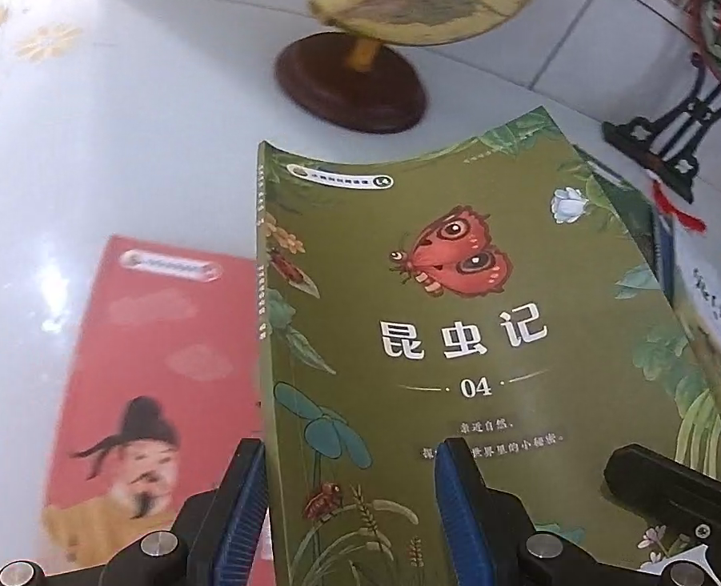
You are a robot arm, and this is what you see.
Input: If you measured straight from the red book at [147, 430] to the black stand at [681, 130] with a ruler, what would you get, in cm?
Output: around 60.6 cm
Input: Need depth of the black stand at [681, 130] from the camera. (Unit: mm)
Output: around 471 mm
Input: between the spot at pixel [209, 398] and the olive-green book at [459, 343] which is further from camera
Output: the spot at pixel [209, 398]
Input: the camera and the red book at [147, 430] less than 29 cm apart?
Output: yes
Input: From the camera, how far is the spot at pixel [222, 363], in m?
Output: around 0.232 m
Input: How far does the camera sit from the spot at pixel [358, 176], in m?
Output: around 0.235 m
